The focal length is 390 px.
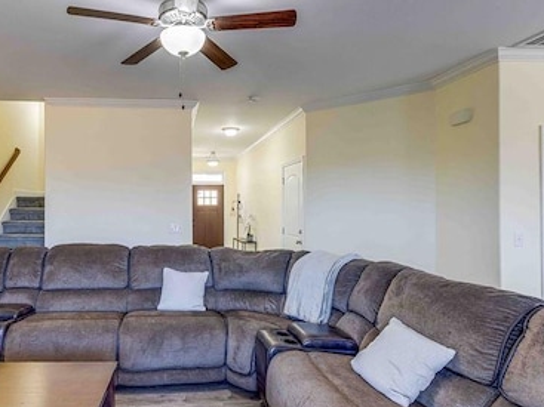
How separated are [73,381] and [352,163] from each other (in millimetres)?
4035

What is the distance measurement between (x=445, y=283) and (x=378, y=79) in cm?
278

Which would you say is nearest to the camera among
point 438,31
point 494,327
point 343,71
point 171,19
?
point 494,327

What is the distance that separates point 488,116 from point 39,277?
4278 millimetres

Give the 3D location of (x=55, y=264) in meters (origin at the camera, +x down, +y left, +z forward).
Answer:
(0.56, 1.97, 3.24)

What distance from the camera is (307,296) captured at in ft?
10.2

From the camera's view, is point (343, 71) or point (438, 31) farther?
point (343, 71)

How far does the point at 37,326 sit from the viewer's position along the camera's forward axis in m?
2.61

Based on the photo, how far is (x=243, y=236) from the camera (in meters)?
9.25

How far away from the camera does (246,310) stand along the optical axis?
340 centimetres

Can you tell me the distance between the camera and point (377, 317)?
2.55m

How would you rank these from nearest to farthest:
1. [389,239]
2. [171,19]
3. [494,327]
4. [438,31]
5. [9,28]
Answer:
[494,327], [171,19], [9,28], [438,31], [389,239]

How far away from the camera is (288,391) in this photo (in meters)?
2.05

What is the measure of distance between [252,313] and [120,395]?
4.02ft

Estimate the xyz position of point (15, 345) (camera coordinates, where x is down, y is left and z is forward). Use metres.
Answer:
(1.03, 1.85, 2.51)

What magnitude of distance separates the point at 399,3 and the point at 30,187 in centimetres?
601

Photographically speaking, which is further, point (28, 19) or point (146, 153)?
point (146, 153)

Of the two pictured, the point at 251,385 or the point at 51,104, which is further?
the point at 51,104

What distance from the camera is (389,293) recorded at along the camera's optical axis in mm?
2524

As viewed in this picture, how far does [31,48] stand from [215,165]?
7.21m

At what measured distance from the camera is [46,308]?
3.05 m

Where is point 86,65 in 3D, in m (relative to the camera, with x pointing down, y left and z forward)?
(-1.29, 1.73, 3.40)

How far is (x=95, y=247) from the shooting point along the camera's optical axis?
346 cm
